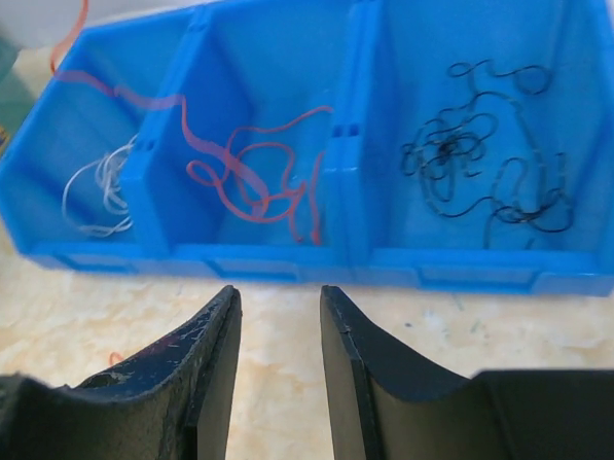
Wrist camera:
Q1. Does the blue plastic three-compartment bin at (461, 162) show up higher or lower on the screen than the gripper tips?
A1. In the picture, the blue plastic three-compartment bin at (461, 162) appears higher than the gripper tips.

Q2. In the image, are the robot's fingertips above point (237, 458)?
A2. Yes.

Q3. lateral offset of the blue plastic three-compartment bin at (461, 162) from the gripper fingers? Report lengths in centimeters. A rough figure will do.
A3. 14 centimetres right, approximately.

